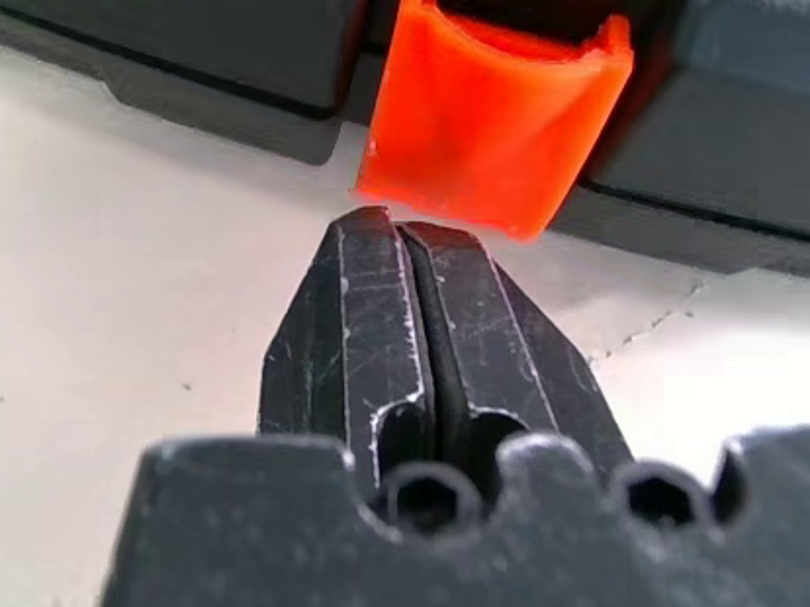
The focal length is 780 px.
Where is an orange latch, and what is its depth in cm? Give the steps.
Location: (492, 124)
Edges: (382, 77), (599, 136)
Size in the image = √((599 − 382)² + (136 − 77)²) = 225 px
Real size ≈ 2.7 cm
Distance = focal length × real size / size in the image = 780 × 2.7 / 225 = 9.4 cm
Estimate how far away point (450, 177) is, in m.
0.10
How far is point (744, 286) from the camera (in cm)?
13.4
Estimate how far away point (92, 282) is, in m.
0.13
